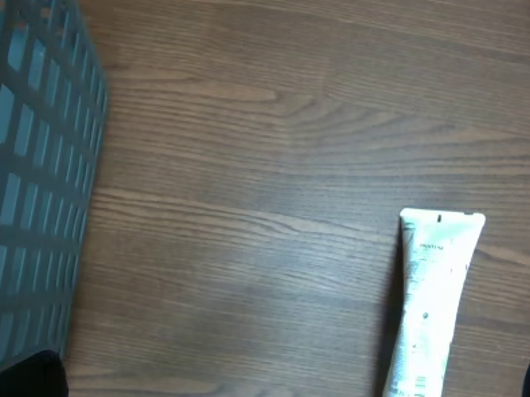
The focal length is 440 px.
the tube offset left or right of the fingertips	right: 14 cm
the tube approach depth from fingertips	28 cm
